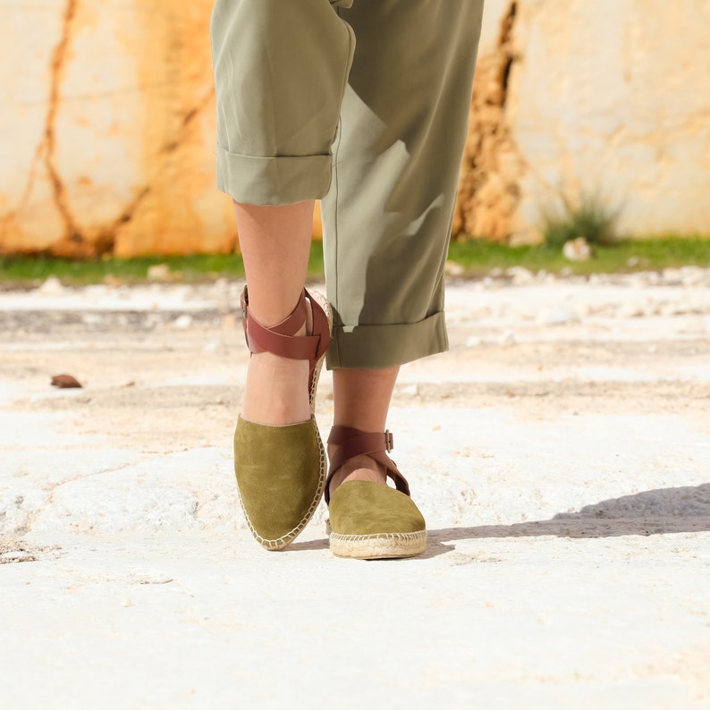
Looking at this photo, what's the depth of the olive green cropped trouser, in cm? Answer: 167 centimetres
Of the spot at column 172, row 595 and the rolled trouser cuff at column 386, row 343, which is a longer way from the camera? Answer: the rolled trouser cuff at column 386, row 343
Give me the range from the camera to the leather strap loop at column 287, row 333. Measure in cm. Answer: 163 centimetres
distance camera the braided jute sole edge at column 321, row 448
Measure in cm. Answer: 167 centimetres
The spot at column 361, row 554 is how far from the camera, in cm? Answer: 160 centimetres
what is distance between the espadrille at column 290, row 446 and the olive green cropped trouser at column 353, row 147
Measure in cm. Answer: 31 centimetres
Can you tell how far the espadrille at column 290, row 446 is from the camera, in cm? Answer: 164 centimetres
Where along the depth axis is the spot at column 681, row 466, counting from the camera, in cm? Answer: 195 centimetres
